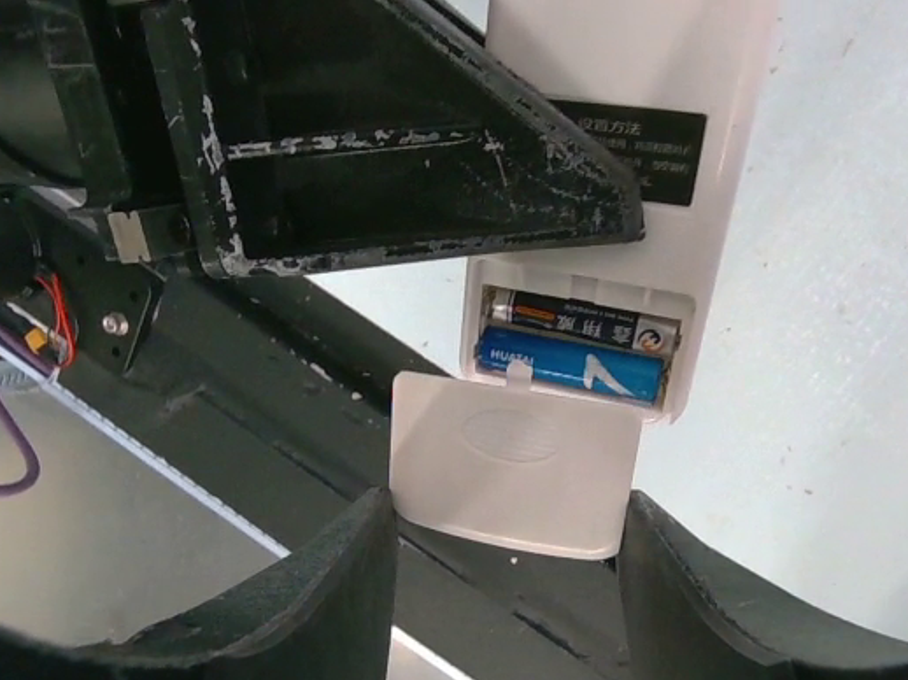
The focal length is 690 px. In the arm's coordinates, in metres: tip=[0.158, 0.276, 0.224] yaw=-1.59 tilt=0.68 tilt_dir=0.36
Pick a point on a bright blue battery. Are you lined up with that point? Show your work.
Bright blue battery: pixel (579, 365)
Where the gripper would land if lowered straight down: (508, 498)
Offset right in the picture ≈ 0.009 m
Offset up in the picture ≈ 0.024 m
Picture right, in the arm's axes = (cos(yaw), sin(yaw)) = (cos(-1.59), sin(-1.59)) = (-0.019, -1.000)
Picture up, in the arm's axes = (-sin(yaw), cos(yaw)) = (1.000, -0.019)
Move = offset right × picture right + offset up × picture up = 0.009 × (-0.019, -1.000) + 0.024 × (1.000, -0.019) = (0.024, -0.009) m
Goal = tip + move = (0.158, 0.276) + (0.024, -0.009) = (0.182, 0.267) m
Length of the move = √(0.024² + (-0.009)²) = 0.026 m
Lined up (within 0.02 m)? 0.026 ≥ 0.02, so no
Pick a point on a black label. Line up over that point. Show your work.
Black label: pixel (659, 144)
Where the gripper would land if lowered straight down: (508, 498)
Offset right in the picture ≈ 0.028 m
Offset up in the picture ≈ 0.074 m
Picture right, in the arm's axes = (cos(yaw), sin(yaw)) = (cos(-1.59), sin(-1.59)) = (-0.019, -1.000)
Picture up, in the arm's axes = (-sin(yaw), cos(yaw)) = (1.000, -0.019)
Move = offset right × picture right + offset up × picture up = 0.028 × (-0.019, -1.000) + 0.074 × (1.000, -0.019) = (0.073, -0.029) m
Goal = tip + move = (0.158, 0.276) + (0.073, -0.029) = (0.231, 0.247) m
Length of the move = √(0.073² + (-0.029)²) = 0.079 m
Lined up already (within 0.02 m)? 0.079 ≥ 0.02, so no
